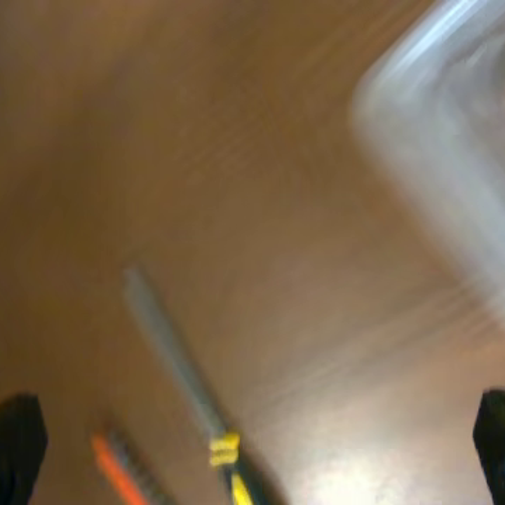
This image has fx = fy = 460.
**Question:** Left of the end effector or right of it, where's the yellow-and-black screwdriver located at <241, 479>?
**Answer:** Left

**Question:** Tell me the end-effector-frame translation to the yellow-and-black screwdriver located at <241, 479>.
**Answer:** 0.7 in left; 10.1 in down; 7.2 in forward

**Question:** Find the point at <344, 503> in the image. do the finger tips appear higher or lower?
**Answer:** Higher

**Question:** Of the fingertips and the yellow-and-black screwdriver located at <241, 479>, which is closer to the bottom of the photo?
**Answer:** The yellow-and-black screwdriver located at <241, 479>

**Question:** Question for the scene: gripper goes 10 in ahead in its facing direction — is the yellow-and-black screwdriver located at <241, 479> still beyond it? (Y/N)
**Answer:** N

